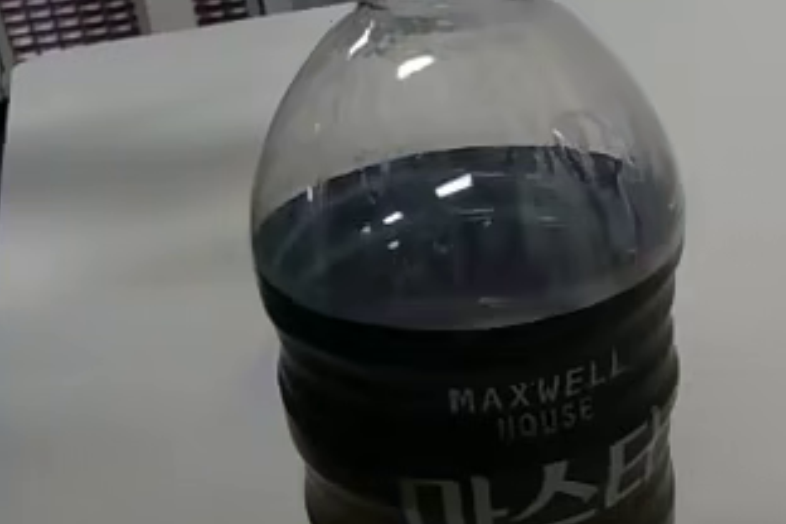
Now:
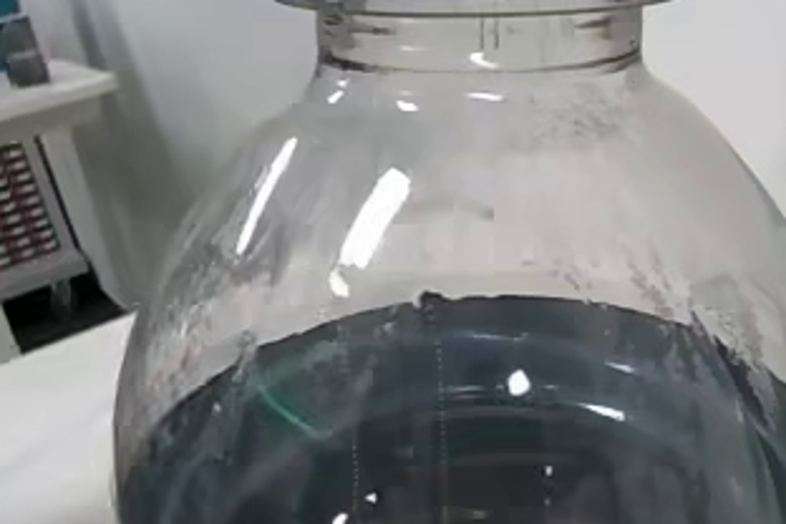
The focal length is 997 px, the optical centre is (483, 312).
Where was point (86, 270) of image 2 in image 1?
hidden
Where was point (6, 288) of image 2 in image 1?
hidden
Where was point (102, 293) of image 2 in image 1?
hidden
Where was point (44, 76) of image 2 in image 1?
out of view
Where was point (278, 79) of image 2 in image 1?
out of view
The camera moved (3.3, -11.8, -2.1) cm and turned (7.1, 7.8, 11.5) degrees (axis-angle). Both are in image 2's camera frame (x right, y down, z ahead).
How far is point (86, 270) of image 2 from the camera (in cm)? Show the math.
Match in image 1: hidden, so can't triangulate
Estimated depth: about 324.7 cm
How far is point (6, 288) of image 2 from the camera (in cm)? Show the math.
Match in image 1: hidden, so can't triangulate
Estimated depth: about 306.2 cm
